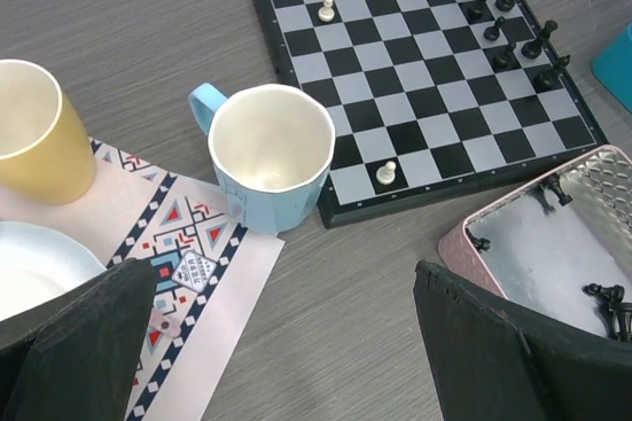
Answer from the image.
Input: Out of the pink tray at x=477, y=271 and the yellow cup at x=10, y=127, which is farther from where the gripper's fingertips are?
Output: The yellow cup.
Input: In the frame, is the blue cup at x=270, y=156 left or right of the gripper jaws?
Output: Left.
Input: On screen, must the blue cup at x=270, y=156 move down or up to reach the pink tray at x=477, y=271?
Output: Down.
